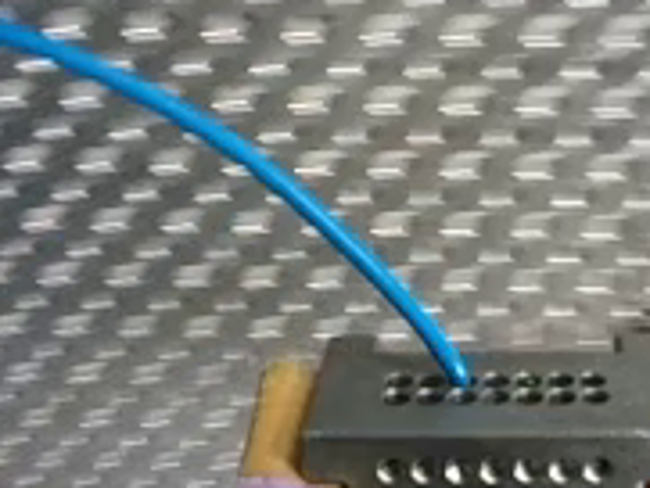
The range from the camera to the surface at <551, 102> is 0.275 m.
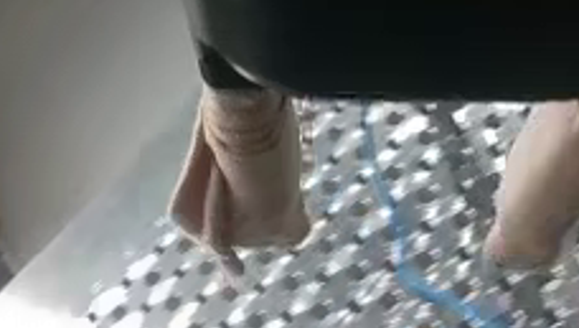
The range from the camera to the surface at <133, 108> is 1.671 m.
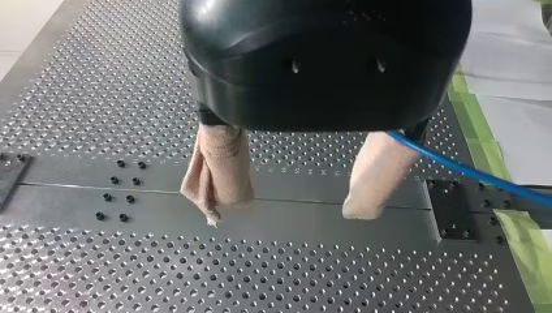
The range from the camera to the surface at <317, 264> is 0.491 m.
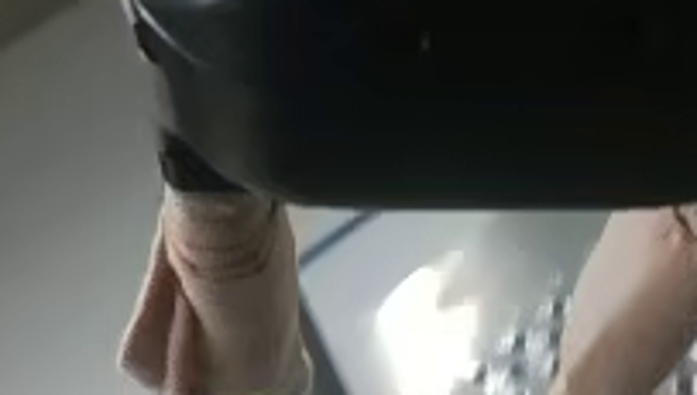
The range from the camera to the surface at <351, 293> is 0.429 m.
